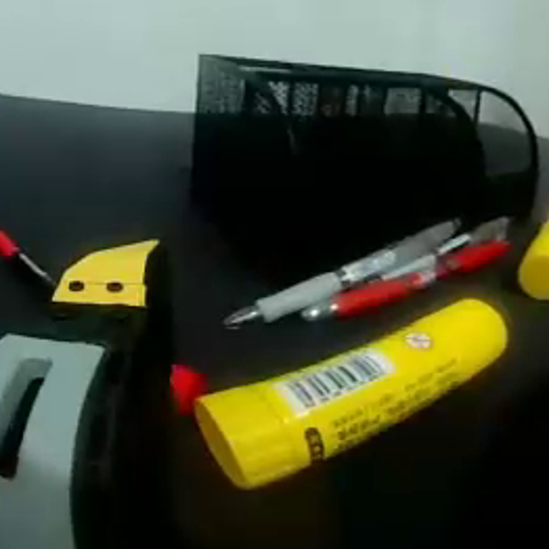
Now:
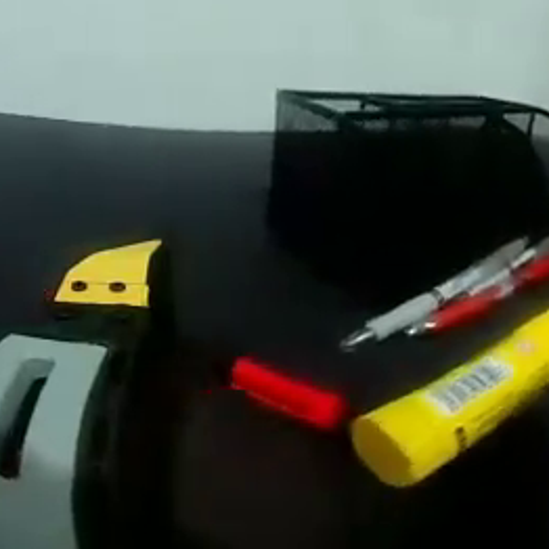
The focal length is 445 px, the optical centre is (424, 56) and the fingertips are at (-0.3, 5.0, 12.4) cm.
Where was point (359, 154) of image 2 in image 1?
[281, 124]
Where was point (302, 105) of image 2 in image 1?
[221, 69]
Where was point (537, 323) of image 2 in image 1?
[443, 314]
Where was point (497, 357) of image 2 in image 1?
[379, 350]
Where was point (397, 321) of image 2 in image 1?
[291, 302]
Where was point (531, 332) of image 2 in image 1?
[433, 323]
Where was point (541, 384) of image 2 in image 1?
[445, 383]
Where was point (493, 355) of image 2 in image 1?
[375, 347]
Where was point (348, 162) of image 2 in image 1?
[269, 133]
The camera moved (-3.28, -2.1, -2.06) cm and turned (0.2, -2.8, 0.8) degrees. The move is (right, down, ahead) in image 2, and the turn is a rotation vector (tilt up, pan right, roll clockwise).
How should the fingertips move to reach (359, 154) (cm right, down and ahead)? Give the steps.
Match in image 1: (281, 124)
Lens distortion: too large to triangulate
Estimated depth ~ 23.1 cm
Right of the camera = (x - centre x) * depth / focal length = (359 - 424) * 23.1 / 445 = -3.4 cm
Down from the camera = (y - centre y) * depth / focal length = (154 - 56) * 23.1 / 445 = 5.1 cm
Offset = (right, down, depth) - fingertips = (-3.4, 5.1, 23.1) - (-0.3, 5.0, 12.4) = (-3.1, 0.1, 10.7) cm
Between the fingers? no
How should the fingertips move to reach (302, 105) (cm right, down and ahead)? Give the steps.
Match in image 1: (221, 69)
Lens distortion: too large to triangulate
Estimated depth ~ 26.5 cm
Right of the camera ~ -7.5 cm
Down from the camera ~ 3.0 cm
Offset = (right, down, depth) - fingertips = (-7.5, 3.0, 26.5) - (-0.3, 5.0, 12.4) = (-7.2, -2.0, 14.1) cm
Between the fingers? no
